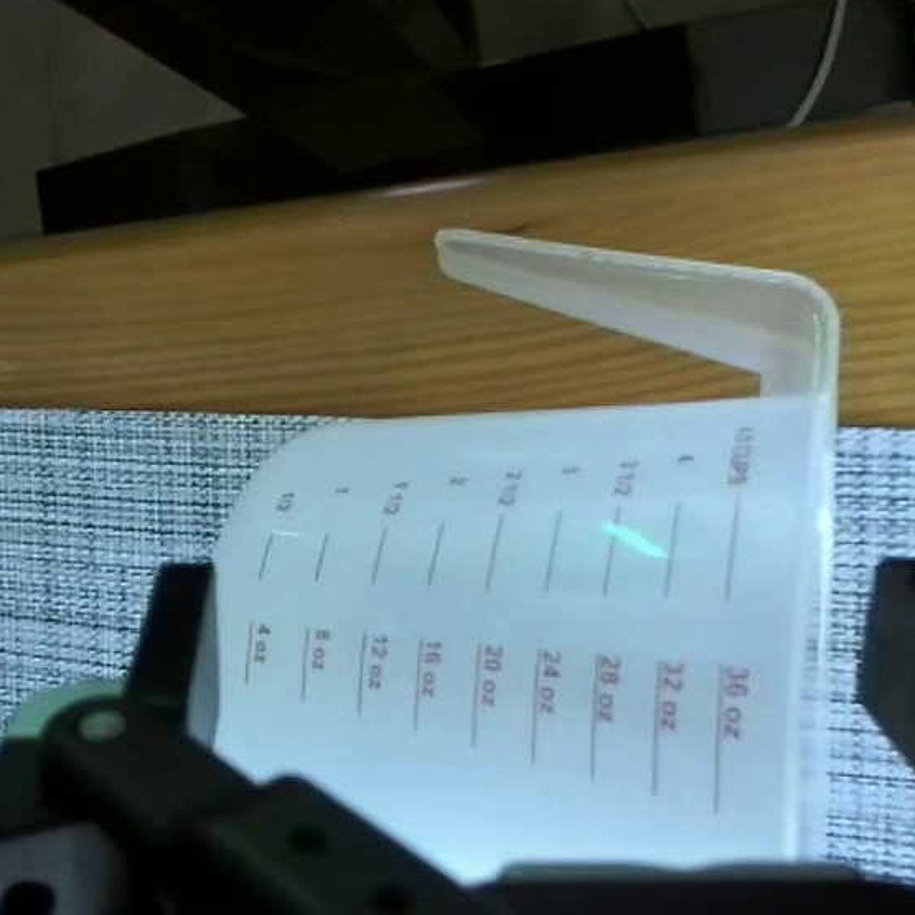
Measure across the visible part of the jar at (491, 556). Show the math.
Real size ≈ 11.7 cm
Opposite edges: (215, 549), (832, 565)
Size in the image = √((832 − 215)² + (565 − 549)²) = 617 px
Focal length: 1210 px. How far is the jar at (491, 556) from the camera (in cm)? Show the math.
Distance from the camera = focal length × real size / size in the image = 1210 × 11.7 / 617 = 22.9 cm
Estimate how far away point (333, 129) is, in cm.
67.7
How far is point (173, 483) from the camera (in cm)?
35.5
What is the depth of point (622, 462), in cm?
22.7
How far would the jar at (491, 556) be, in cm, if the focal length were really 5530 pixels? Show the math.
Distance from the camera = focal length × real size / size in the image = 5530 × 11.7 / 617 = 104.9 cm
